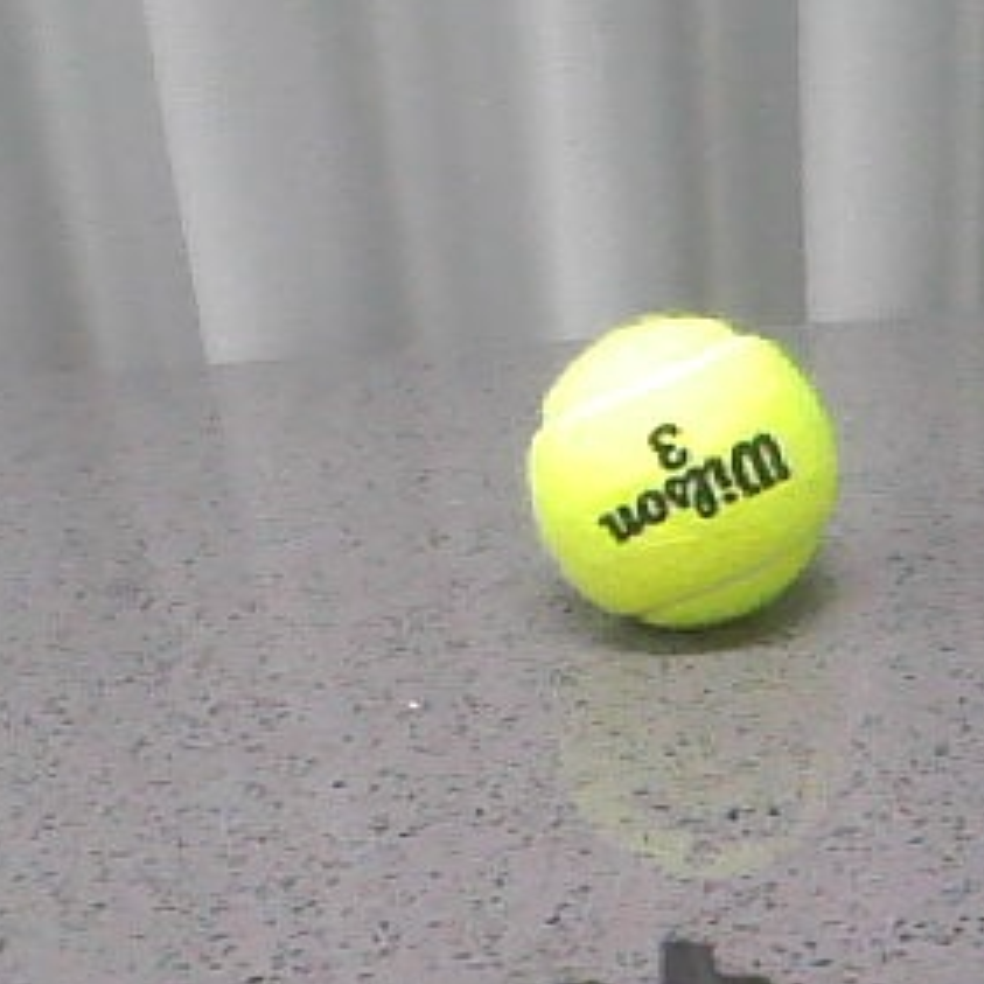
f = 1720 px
To grasp the tennis ball, the gripper must open about 6.6 cm.
Along the camera's viewing axis, the tennis ball is 34.5 cm out.
